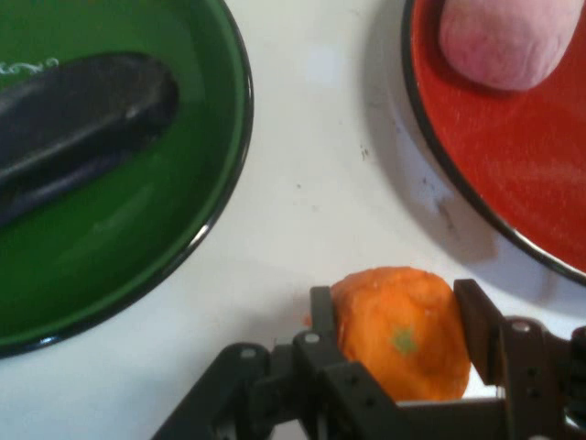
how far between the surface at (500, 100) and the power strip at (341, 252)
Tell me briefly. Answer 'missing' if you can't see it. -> missing
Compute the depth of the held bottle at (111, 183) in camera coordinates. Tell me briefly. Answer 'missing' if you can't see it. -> missing
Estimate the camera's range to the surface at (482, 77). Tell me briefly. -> It's 29.0 cm away.
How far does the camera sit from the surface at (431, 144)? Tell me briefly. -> Looks like 25.5 cm.
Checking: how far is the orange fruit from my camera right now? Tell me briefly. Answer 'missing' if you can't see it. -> 16.1 cm from the camera.
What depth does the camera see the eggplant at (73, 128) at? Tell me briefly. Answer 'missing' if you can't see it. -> Around 21.0 cm.
